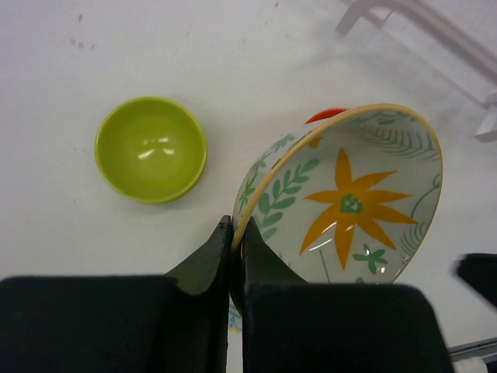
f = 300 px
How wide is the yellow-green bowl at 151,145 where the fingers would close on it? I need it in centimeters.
Looks like 11 centimeters.
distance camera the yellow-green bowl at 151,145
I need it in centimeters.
That's 36 centimeters.
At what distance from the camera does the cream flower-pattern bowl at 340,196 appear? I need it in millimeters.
I'd say 183 millimeters.
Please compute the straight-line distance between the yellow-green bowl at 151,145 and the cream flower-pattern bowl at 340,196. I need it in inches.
The distance is about 10 inches.
